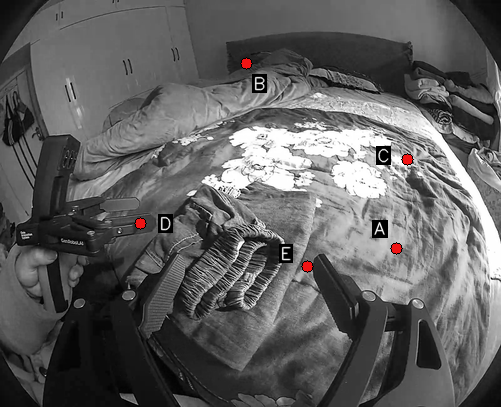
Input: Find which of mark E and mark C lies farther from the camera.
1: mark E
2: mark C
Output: 2: mark C
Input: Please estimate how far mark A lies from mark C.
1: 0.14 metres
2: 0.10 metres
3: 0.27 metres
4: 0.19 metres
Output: 3: 0.27 metres
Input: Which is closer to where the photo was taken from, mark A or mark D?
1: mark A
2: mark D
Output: 2: mark D
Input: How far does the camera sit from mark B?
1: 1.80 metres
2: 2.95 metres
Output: 1: 1.80 metres
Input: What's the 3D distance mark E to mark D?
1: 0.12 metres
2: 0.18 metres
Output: 2: 0.18 metres
